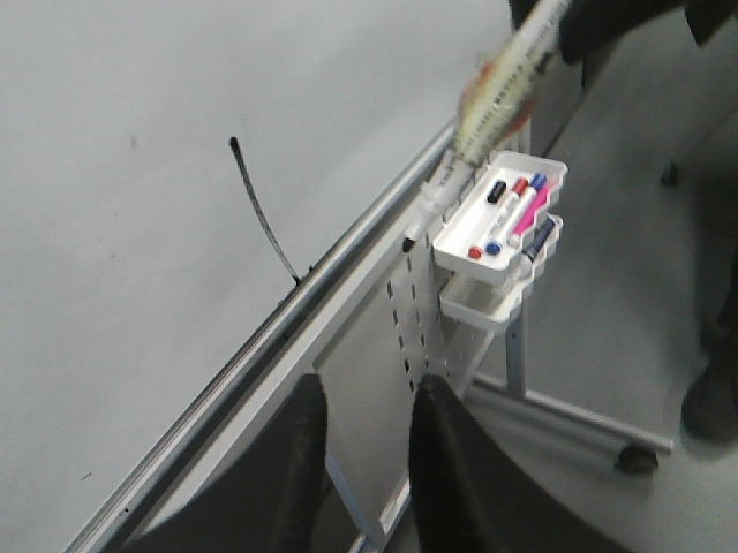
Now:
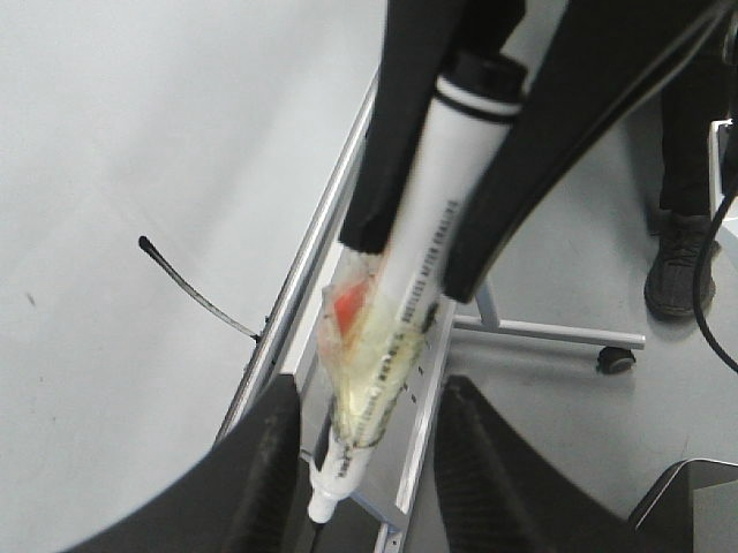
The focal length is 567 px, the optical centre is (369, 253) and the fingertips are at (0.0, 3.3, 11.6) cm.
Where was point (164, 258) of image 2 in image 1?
[245, 166]
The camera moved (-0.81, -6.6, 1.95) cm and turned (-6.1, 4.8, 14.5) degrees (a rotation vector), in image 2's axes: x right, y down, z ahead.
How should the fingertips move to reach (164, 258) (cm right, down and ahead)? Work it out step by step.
Match in image 1: (245, 166)
Lens distortion: small
Without the rotation = (245, 166) rotated by (6.1, -4.8, -14.5) degrees = (165, 143)
Parallax in y = 143 − 258 = -115 px
Pixels from centre = 143 − 253 = -110 px
Depth = (focal length × move down − pixels from centre × move ahead) ÷ parallax = (567 × (-6.6) − (-110) × 1.95) ÷ (-115) = (-3742.2 − (-214.5)) ÷ (-115) = -3527.7 ÷ (-115) = 30.7 cm
Right of the camera = (x − centre x) × depth ÷ focal length = (164 − 369) × 30.7 ÷ 567 = -11.1 cm
Down from the camera = (y − centre y) × depth ÷ focal length = (258 − 253) × 30.7 ÷ 567 = 0.3 cm
Offset = (right, down, depth) − fingertips = (-11.1, 0.3, 30.7) − (0.0, 3.3, 11.6) = (-11.1, -3.0, 19.1) cm
Is that point where the fingertips would close? no
